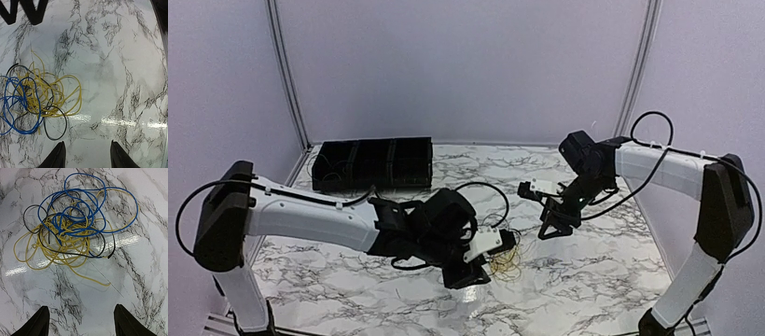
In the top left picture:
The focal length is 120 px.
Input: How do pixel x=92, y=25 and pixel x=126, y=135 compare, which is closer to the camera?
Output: pixel x=126, y=135
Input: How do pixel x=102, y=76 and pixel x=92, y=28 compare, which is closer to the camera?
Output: pixel x=102, y=76
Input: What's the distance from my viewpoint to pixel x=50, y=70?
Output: approx. 21 centimetres
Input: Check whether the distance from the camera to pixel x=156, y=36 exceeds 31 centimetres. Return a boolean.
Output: false
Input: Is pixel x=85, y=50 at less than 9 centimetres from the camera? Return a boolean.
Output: false
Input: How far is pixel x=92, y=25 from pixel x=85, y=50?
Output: approx. 7 centimetres
